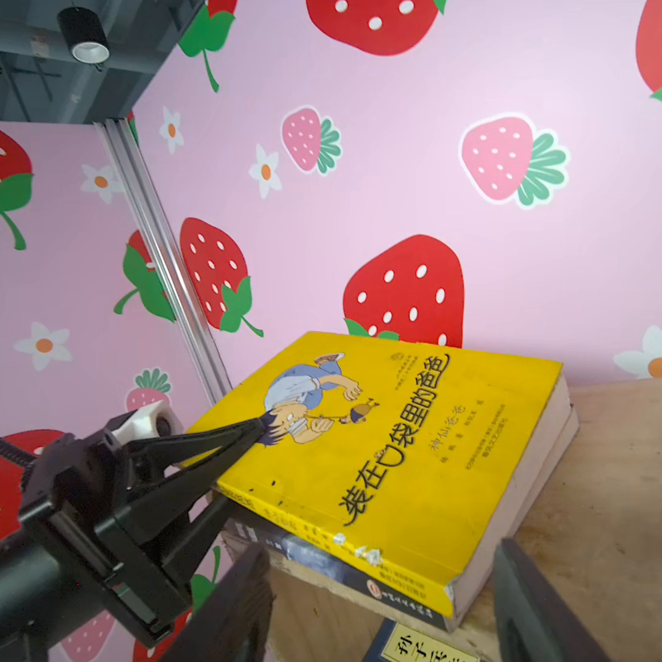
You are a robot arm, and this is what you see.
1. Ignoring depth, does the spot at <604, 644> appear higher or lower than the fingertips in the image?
lower
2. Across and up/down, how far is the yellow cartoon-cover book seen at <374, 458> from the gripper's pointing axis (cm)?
0.2 cm to the left, 5.7 cm down
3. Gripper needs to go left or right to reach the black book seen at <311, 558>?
left
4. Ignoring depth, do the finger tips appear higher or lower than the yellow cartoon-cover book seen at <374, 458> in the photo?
lower
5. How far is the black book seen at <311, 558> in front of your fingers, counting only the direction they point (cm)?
approximately 6.8 cm
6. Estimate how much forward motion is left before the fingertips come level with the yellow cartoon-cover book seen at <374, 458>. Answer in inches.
approximately 3.7 in
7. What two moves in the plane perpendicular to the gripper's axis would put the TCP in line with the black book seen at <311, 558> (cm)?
3.2 cm to the left, 9.1 cm down
